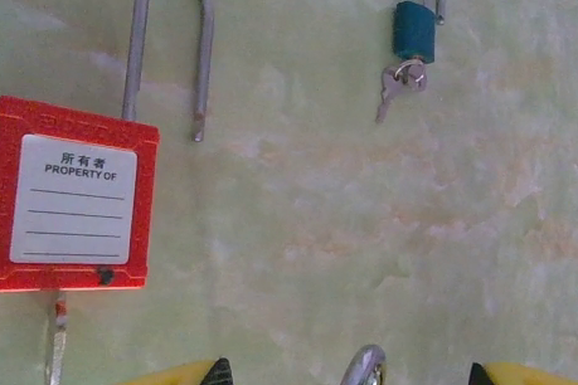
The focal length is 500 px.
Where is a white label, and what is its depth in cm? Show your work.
Pixel: (73, 217)
Opposite edges: (68, 262), (79, 144)
Apparent size = √((79 − 68)² + (262 − 144)²) = 119 px
True size ≈ 2.9 cm
Depth = focal length × true size ÷ apparent size = 500 × 2.9 ÷ 119 = 12.2 cm
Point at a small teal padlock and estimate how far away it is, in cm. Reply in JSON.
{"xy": [414, 19], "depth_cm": 23.8}
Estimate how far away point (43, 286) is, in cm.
11.7
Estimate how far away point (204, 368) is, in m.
0.08
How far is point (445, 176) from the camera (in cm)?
27.3
